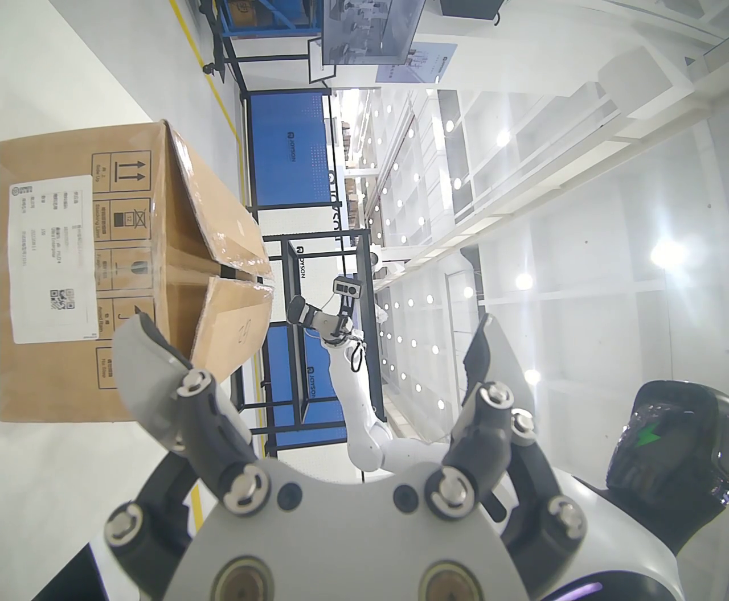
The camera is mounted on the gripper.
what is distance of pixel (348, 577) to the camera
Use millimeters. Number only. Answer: 45
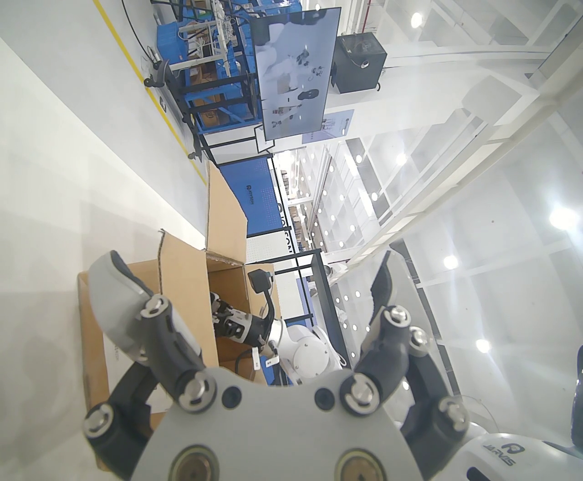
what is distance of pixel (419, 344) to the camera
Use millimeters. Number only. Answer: 78
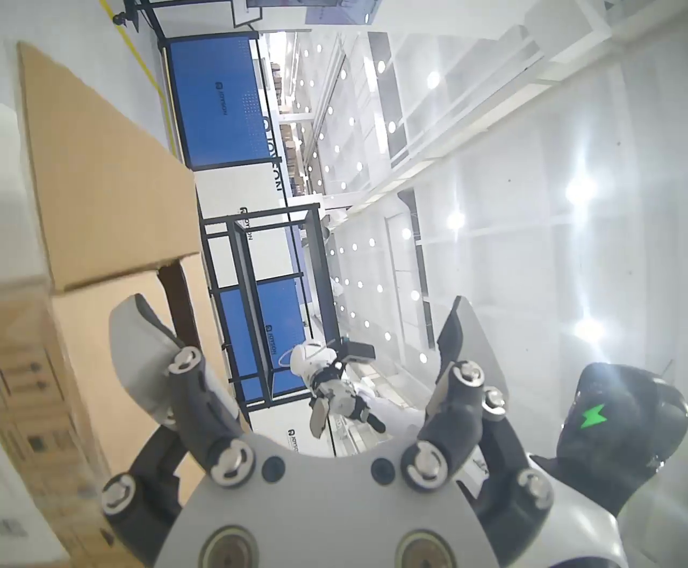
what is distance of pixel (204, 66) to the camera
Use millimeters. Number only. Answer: 2670
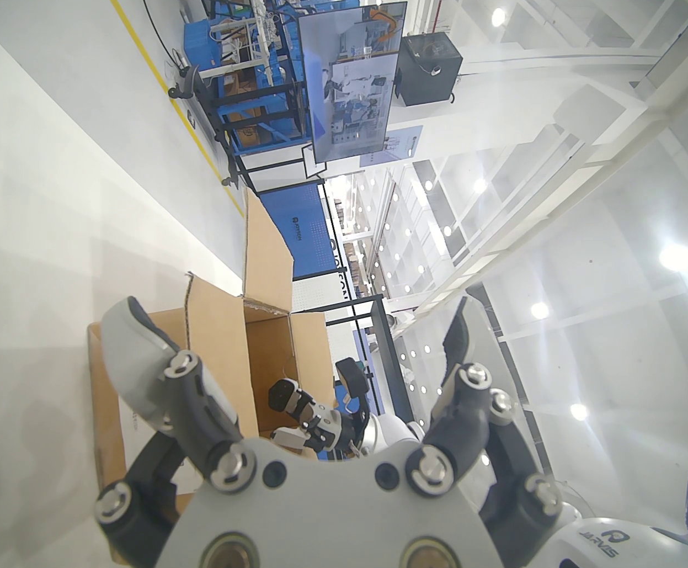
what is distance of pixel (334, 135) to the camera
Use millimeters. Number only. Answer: 2551
